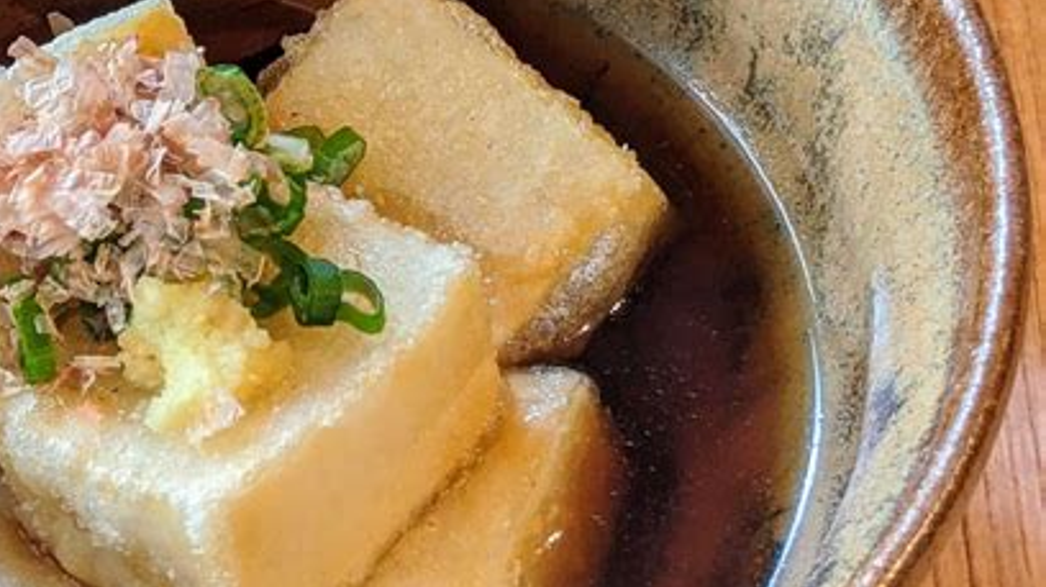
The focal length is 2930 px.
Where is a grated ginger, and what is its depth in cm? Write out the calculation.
Position in the image: (198, 357)
Edge pixels: (134, 308), (255, 401)
Apparent span = √((255 − 134)² + (401 − 308)²) = 153 px
Actual span ≈ 1.6 cm
Distance from the camera = focal length × actual span ÷ apparent span = 2930 × 1.6 ÷ 153 = 30.6 cm
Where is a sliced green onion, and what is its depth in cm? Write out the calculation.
Position in the image: (319, 293)
Edge pixels: (257, 285), (385, 314)
Apparent span = √((385 − 257)² + (314 − 285)²) = 131 px
Actual span ≈ 1.4 cm
Distance from the camera = focal length × actual span ÷ apparent span = 2930 × 1.4 ÷ 131 = 31.3 cm
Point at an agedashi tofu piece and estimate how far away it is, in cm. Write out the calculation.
Position in the image: (275, 465)
Edge pixels: (75, 572), (485, 326)
Apparent span = √((485 − 75)² + (572 − 326)²) = 478 px
Actual span ≈ 5.0 cm
Distance from the camera = focal length × actual span ÷ apparent span = 2930 × 5.0 ÷ 478 = 30.6 cm
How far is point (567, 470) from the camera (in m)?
0.329
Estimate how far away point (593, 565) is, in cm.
32.9
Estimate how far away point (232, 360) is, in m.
0.302
